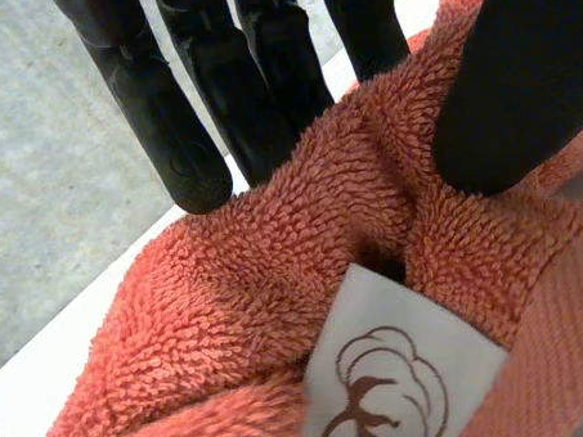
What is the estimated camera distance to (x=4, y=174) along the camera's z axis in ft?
1.721

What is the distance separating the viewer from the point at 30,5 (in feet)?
1.727

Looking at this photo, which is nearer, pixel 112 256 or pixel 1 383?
pixel 1 383

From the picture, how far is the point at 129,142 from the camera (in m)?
0.571

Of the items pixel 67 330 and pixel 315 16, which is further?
pixel 315 16

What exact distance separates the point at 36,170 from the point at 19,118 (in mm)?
53

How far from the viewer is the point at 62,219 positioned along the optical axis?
0.547 metres

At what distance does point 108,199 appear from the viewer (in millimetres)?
565

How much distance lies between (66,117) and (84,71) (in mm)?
53

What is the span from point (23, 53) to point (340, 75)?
32.1 cm

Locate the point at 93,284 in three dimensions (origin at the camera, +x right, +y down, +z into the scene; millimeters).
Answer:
(-206, 69, 549)

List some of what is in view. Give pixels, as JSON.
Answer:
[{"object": "white label", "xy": [391, 399]}]

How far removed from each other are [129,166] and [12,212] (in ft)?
0.398

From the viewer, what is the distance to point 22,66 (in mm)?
526

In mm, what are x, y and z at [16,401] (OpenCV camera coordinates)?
(-195, 131, 380)

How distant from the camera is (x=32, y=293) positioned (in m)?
0.539

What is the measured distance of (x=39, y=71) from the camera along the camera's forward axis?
532 millimetres
